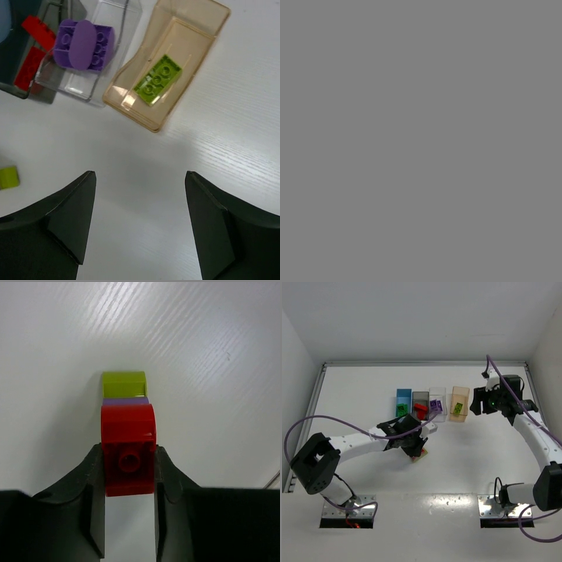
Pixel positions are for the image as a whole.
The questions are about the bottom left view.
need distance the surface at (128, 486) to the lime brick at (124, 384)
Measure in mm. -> About 70 mm, straight-line.
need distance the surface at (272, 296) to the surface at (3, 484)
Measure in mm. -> About 265 mm, straight-line.
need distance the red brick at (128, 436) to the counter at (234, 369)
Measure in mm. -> About 114 mm, straight-line.
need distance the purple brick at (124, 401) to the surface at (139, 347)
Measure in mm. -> About 50 mm, straight-line.
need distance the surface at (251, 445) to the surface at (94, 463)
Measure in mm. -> About 163 mm, straight-line.
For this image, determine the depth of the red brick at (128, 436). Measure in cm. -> The depth is 13.1 cm.
